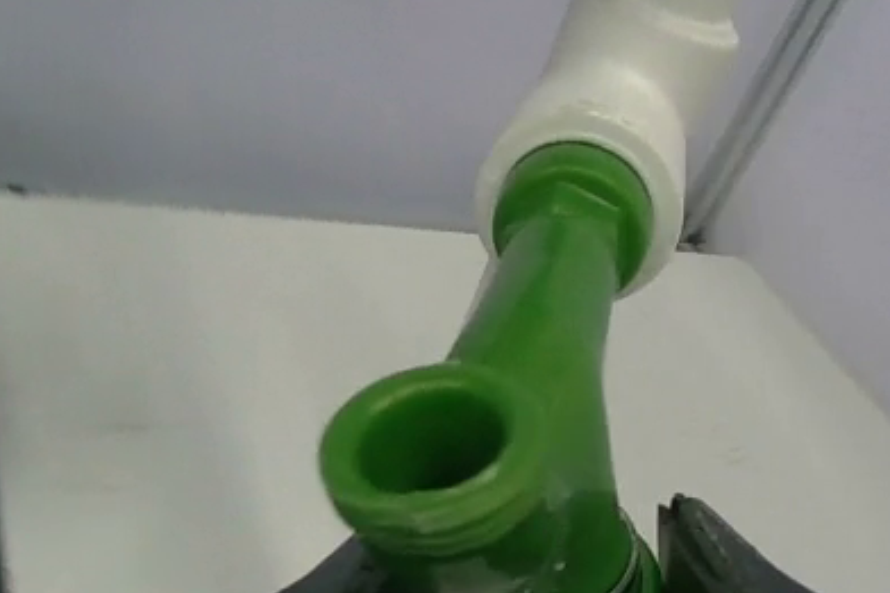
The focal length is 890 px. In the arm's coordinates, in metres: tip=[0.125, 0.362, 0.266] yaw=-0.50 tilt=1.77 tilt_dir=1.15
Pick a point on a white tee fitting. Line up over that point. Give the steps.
White tee fitting: pixel (645, 48)
Going straight down, the gripper lands at: (546, 523)
Gap right in the image ≈ -0.002 m
Gap up in the image ≈ 0.068 m
Image right, in the arm's axes = (cos(yaw), sin(yaw)) = (cos(-0.50), sin(-0.50)) = (0.878, -0.479)
Image up, in the arm's axes = (-sin(yaw), cos(yaw)) = (0.479, 0.878)
Move = gap right × image right + gap up × image up = -0.002 × (0.878, -0.479) + 0.068 × (0.479, 0.878) = (0.031, 0.061) m
Target = tip + move = (0.125, 0.362) + (0.031, 0.061) = (0.156, 0.423) m
Distance to move = √(0.031² + 0.061²) = 0.068 m
Already lined up (within 0.02 m)? 0.068 ≥ 0.02, so no
